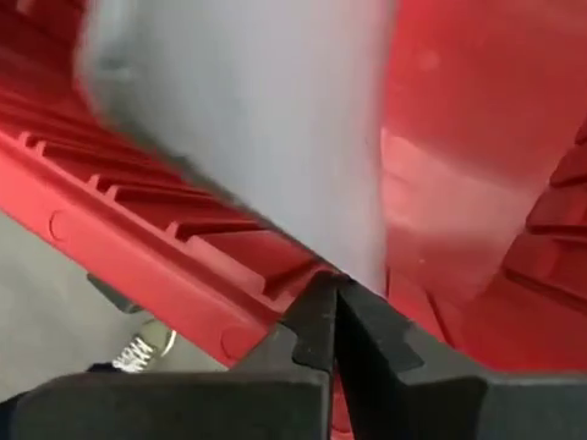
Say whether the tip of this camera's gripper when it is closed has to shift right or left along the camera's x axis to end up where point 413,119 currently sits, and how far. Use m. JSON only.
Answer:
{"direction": "right", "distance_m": 0.070}

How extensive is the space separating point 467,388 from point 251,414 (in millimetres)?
21

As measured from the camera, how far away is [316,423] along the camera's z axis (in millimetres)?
37

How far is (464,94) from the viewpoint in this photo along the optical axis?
0.264 metres

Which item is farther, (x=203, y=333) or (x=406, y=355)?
(x=203, y=333)

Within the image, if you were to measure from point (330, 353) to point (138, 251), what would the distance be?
7.2 centimetres

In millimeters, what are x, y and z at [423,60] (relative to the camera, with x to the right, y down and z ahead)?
(89, -109, 269)

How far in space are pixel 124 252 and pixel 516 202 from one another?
239 mm

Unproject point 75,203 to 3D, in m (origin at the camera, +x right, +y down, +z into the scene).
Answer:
(-0.065, -0.005, 0.118)

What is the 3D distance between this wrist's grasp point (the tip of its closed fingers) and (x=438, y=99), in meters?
0.206

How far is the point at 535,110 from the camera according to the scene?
10.03 inches

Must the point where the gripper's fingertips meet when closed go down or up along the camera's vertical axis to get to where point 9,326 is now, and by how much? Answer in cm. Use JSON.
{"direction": "down", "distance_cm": 32.3}

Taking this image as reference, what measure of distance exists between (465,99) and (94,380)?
0.281m

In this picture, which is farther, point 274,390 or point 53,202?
point 53,202

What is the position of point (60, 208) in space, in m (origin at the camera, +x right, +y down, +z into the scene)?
(-0.069, -0.003, 0.119)

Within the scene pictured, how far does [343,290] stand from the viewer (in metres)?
0.093

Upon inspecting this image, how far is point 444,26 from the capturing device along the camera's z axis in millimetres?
267

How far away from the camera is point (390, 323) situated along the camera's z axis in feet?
0.246

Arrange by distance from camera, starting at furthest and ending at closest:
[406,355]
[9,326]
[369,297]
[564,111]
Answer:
[9,326]
[564,111]
[369,297]
[406,355]

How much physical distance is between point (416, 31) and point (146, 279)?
248 millimetres

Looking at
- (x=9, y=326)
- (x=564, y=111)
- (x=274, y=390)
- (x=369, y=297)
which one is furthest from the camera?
(x=9, y=326)

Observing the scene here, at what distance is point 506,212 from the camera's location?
25.5 cm

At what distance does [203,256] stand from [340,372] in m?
0.052

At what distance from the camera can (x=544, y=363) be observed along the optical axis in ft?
0.483

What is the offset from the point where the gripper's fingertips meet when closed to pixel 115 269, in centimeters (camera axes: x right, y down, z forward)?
(-6.3, -0.4, 0.7)

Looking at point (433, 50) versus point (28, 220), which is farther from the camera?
point (433, 50)

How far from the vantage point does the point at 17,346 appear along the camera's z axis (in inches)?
49.47
